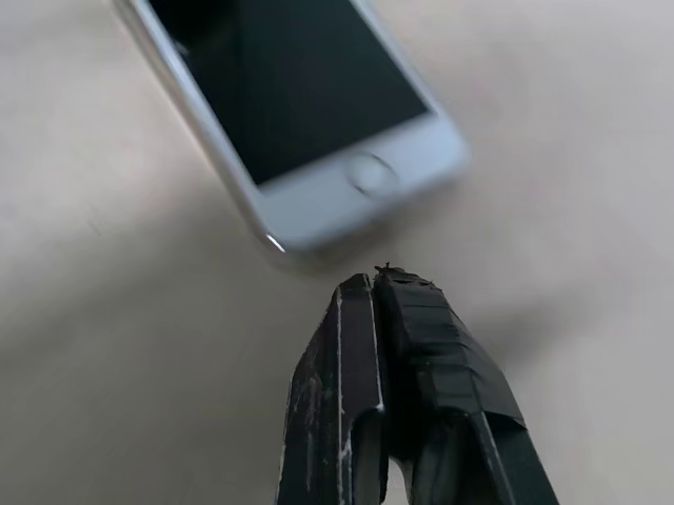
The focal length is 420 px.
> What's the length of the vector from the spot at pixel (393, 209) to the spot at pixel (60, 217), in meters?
It's about 0.080m.
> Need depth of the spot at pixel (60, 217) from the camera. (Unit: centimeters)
The spot at pixel (60, 217) sits about 9.6cm away.
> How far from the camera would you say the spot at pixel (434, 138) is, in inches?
Somewhere near 4.4in.
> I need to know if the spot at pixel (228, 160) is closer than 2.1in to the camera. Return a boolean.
false
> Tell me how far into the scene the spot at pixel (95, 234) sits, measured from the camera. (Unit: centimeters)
The spot at pixel (95, 234) sits about 9.6cm away.
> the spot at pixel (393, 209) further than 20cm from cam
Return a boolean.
false
